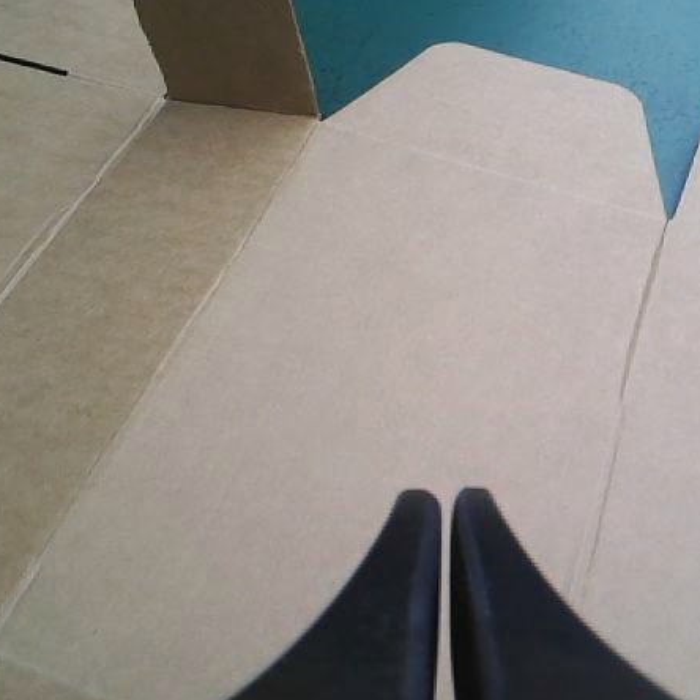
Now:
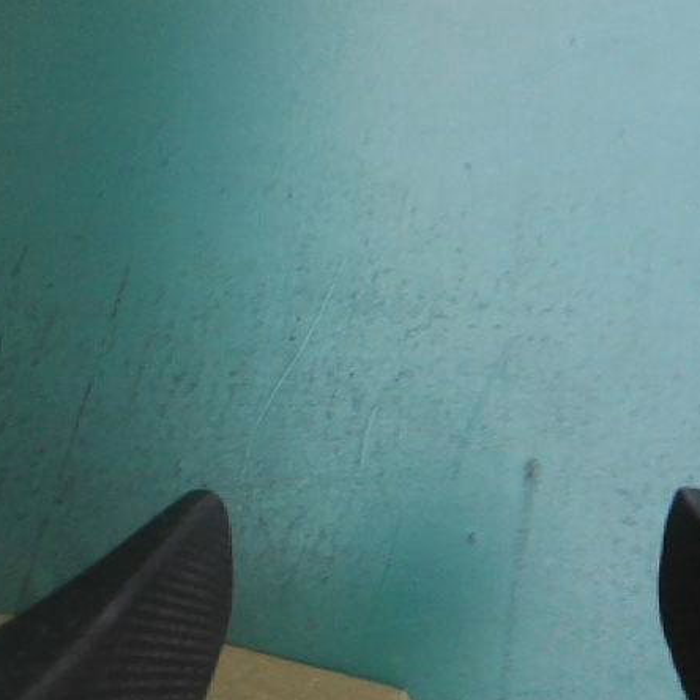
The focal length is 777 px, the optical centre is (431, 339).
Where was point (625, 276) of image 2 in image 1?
out of view
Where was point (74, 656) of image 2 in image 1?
on the gripper
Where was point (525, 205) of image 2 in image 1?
out of view
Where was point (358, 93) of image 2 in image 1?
out of view
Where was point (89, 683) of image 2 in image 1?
on the gripper
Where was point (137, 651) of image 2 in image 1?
on the gripper
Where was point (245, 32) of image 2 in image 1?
out of view
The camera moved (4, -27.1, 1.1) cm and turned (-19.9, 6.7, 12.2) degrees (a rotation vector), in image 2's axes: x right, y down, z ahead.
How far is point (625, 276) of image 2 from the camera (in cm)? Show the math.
In image 1: out of view, so can't triangulate
Depth: about 35.8 cm
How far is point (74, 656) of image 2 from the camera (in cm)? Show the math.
In image 1: it moves with the camera, so can't triangulate
Depth: about 7.6 cm
